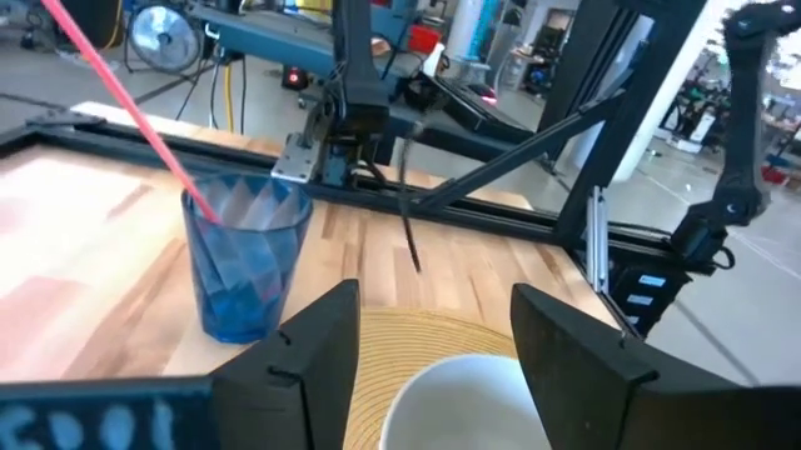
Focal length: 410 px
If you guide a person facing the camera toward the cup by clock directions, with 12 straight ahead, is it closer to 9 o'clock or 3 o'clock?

3 o'clock

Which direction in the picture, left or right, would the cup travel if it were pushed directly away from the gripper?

left

